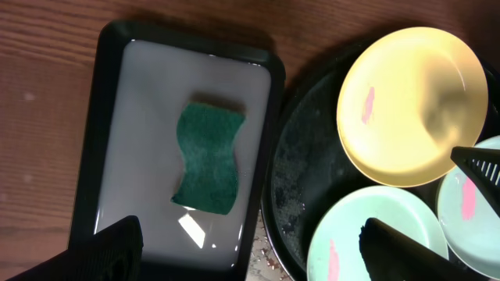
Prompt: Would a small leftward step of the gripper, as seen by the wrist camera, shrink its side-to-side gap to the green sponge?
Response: Yes.

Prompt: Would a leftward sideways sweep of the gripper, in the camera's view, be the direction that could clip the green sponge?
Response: Yes.

